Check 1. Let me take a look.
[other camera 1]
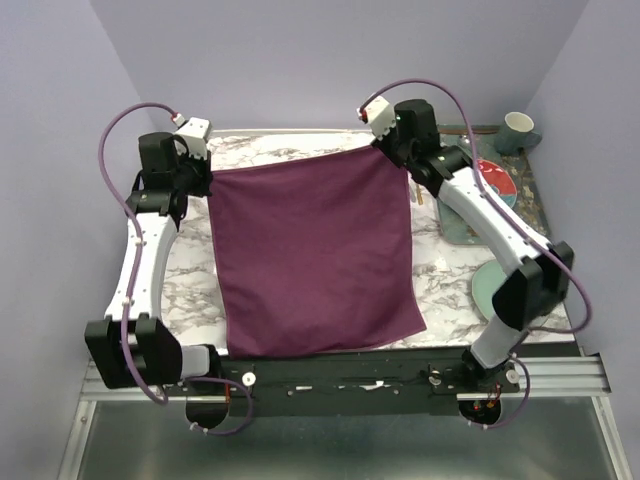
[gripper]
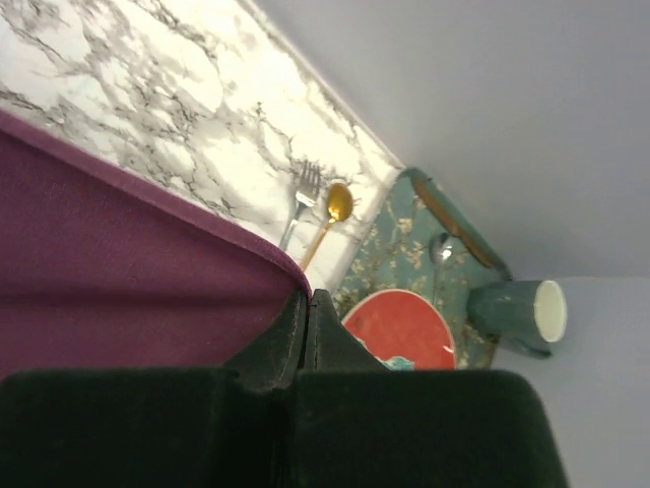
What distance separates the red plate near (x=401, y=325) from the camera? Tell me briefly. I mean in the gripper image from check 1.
Roughly 51.0 cm.
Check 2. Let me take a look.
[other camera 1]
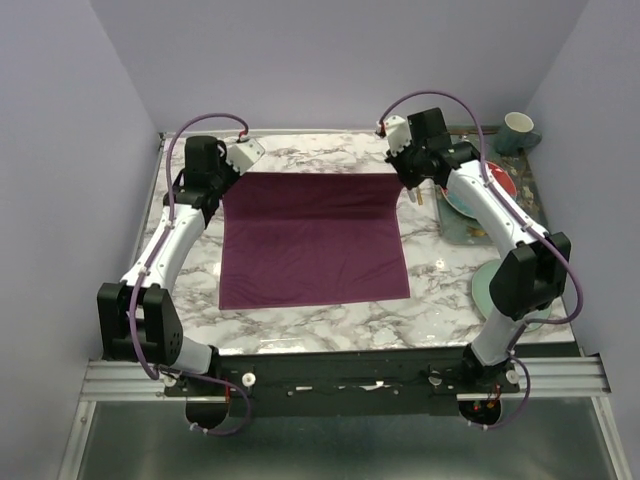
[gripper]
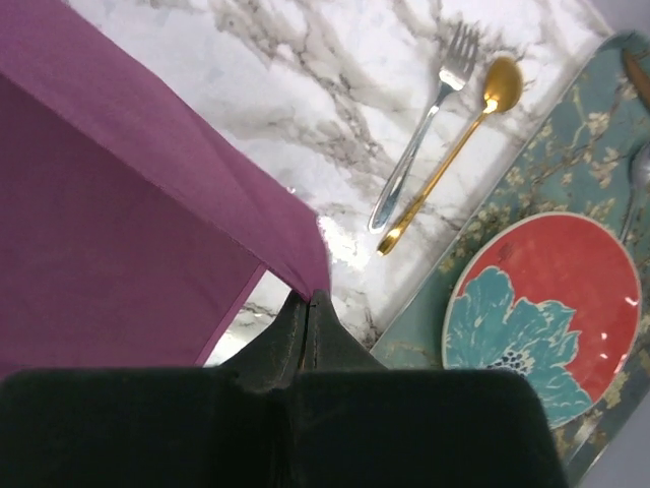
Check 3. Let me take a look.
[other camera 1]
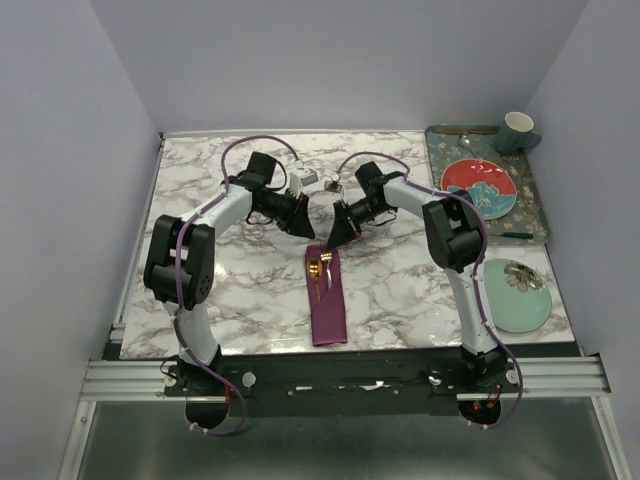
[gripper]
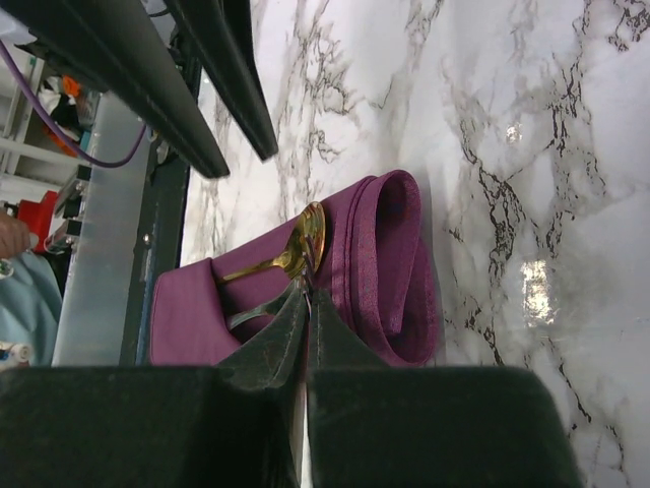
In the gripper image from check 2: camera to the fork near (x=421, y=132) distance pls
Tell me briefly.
Roughly 34.2 cm.
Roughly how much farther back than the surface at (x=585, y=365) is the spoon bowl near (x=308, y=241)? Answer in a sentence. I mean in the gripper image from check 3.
Depth difference is 7.0 cm.
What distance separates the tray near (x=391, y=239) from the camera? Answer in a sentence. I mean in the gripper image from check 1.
Its depth is about 53.3 cm.
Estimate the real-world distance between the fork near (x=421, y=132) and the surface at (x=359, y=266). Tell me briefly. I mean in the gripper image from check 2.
Best guess: 12.7 cm.
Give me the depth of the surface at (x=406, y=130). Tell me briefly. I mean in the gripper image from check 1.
Around 51.9 cm.
